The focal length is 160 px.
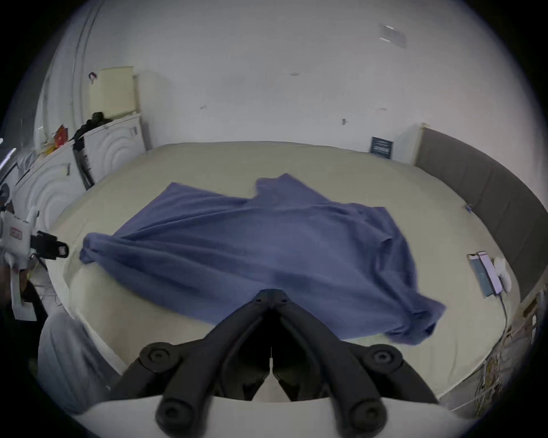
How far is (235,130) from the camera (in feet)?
3.343

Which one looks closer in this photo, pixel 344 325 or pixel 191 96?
pixel 344 325

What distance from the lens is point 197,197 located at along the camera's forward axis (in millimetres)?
374

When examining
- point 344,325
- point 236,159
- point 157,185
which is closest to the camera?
point 344,325

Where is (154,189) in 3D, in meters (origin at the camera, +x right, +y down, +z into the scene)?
(-0.386, -0.096, 0.428)

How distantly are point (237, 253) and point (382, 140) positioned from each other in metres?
1.200

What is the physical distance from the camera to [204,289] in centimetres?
19.4

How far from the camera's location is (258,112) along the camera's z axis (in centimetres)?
92.7

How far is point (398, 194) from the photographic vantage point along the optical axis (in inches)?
17.14

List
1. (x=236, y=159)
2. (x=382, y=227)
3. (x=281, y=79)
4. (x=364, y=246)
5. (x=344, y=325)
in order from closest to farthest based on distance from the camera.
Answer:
(x=344, y=325) < (x=364, y=246) < (x=382, y=227) < (x=236, y=159) < (x=281, y=79)

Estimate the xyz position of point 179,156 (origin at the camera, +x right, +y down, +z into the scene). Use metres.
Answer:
(-0.496, -0.329, 0.722)

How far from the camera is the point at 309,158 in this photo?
67.5 cm

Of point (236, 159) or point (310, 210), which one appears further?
point (236, 159)

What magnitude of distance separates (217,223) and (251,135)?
0.950 meters

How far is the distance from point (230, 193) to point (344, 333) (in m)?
0.375

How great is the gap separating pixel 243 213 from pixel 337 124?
971 mm

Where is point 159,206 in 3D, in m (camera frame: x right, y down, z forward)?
(-0.290, -0.033, 0.346)

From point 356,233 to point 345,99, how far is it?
38.70 inches

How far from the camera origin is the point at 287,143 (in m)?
0.941

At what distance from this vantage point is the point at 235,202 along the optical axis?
0.356 m

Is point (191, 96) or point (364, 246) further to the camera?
point (191, 96)

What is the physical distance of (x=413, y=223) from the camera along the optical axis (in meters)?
0.315

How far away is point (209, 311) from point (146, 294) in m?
0.107
